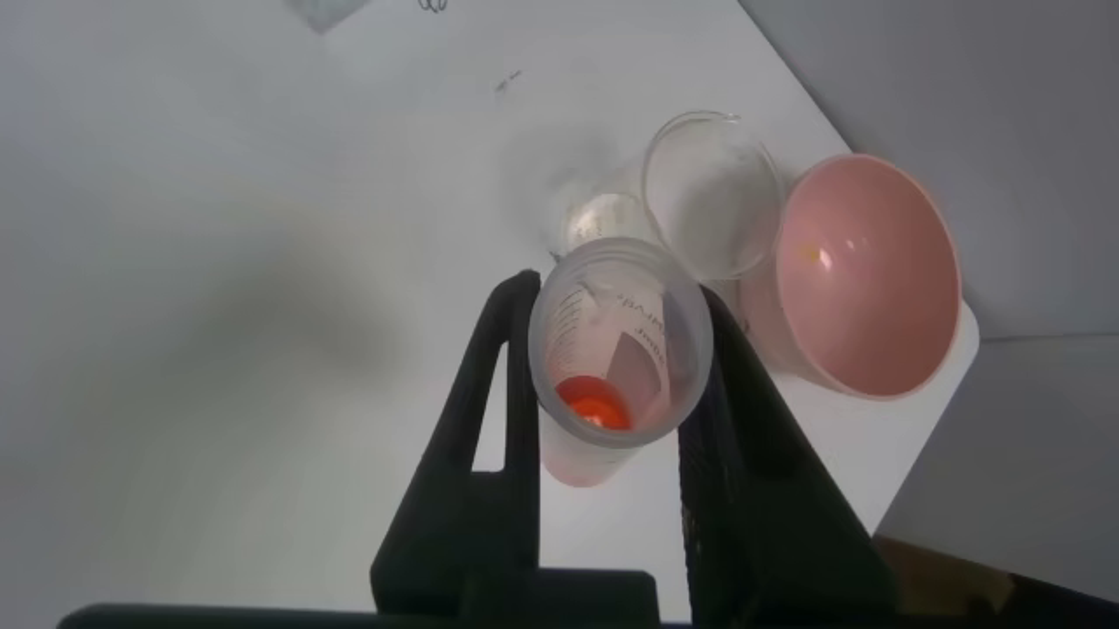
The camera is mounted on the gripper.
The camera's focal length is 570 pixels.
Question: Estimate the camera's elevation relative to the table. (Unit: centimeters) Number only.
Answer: 31.7

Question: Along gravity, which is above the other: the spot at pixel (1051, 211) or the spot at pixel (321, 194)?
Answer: spot at pixel (1051, 211)

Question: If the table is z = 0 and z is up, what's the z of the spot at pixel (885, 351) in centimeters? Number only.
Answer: 4.3

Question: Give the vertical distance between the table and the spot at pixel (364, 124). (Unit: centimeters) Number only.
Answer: 0.0

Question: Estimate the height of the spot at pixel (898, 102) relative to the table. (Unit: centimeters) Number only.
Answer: 5.0

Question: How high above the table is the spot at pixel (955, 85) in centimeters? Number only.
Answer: 8.6

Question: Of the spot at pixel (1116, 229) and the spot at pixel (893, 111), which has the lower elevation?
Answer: spot at pixel (893, 111)

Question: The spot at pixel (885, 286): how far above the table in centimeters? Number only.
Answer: 3.5

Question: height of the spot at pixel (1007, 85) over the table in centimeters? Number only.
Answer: 11.0

